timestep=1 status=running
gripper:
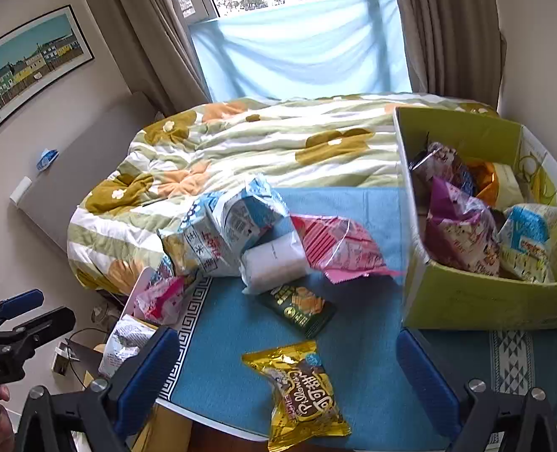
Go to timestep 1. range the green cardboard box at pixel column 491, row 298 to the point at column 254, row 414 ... 26.2 cm
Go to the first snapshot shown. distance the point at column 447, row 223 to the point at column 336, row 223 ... 12.0 cm
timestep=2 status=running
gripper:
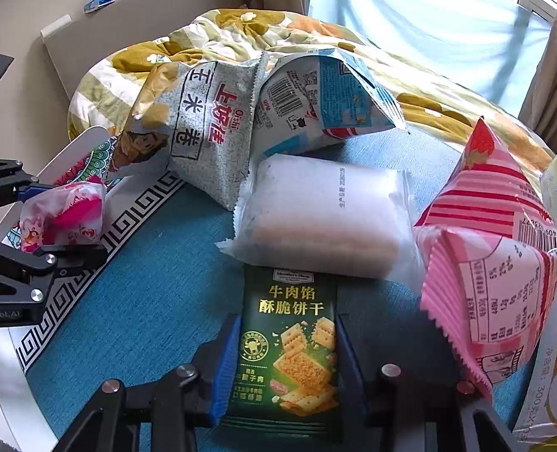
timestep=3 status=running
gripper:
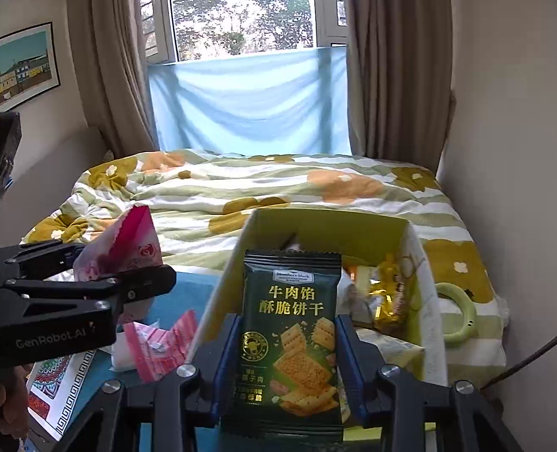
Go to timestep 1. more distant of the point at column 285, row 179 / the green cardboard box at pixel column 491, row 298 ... The point at column 285, row 179
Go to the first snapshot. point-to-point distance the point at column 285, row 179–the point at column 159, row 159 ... 68.4 cm
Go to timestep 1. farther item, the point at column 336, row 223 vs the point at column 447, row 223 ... The point at column 336, row 223
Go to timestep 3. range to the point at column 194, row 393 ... 6.2 cm
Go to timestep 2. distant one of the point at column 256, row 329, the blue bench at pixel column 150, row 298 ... The blue bench at pixel column 150, row 298
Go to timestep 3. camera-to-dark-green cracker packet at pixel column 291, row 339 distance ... 9.6 cm
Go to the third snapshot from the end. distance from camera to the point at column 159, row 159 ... 110.5 cm
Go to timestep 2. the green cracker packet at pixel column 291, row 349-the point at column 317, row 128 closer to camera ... The green cracker packet at pixel column 291, row 349
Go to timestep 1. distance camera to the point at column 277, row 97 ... 150.6 cm
